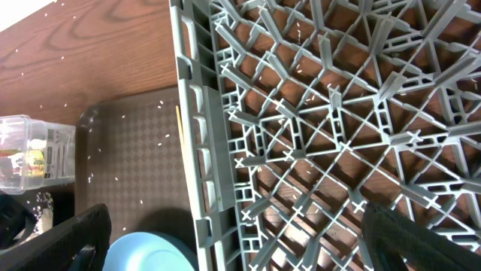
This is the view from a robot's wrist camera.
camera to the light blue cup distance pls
38.9 cm

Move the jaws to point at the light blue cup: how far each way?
Left: 15.2 cm; down: 26.2 cm

